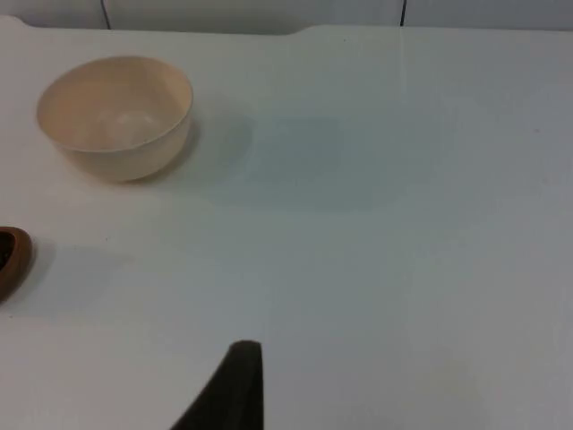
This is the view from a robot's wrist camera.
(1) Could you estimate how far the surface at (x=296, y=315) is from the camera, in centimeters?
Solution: about 44.1 cm
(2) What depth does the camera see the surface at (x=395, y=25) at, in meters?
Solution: about 0.723 m
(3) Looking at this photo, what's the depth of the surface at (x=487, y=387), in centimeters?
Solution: about 39.8 cm
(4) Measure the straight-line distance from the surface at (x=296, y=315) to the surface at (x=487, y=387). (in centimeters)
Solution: about 15.0 cm
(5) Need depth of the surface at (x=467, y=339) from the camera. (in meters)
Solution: about 0.423 m
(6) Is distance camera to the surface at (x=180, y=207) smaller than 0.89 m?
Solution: yes
